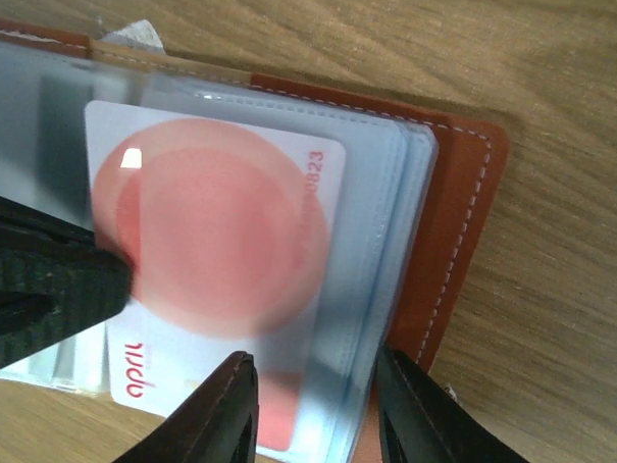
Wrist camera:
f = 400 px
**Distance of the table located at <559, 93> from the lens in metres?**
About 0.079 m.

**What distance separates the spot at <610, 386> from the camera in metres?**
About 0.089 m.

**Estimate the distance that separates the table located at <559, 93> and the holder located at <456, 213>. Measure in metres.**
About 0.031 m.

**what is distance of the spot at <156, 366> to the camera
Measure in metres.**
About 0.104 m.

